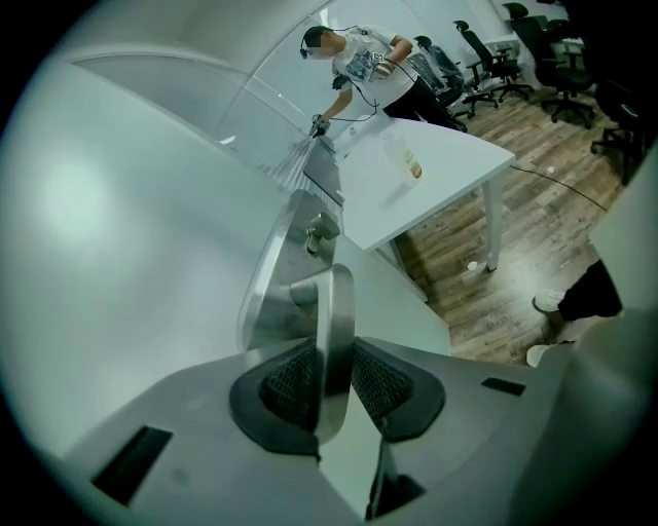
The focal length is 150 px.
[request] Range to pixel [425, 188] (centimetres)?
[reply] Approximately 42.0 centimetres
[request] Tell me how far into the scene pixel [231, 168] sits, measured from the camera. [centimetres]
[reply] Approximately 34.5 centimetres
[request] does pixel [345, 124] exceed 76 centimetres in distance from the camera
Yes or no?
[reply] Yes
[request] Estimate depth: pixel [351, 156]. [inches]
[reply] Approximately 40.7 inches
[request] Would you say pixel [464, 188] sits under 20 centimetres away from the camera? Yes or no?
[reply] No
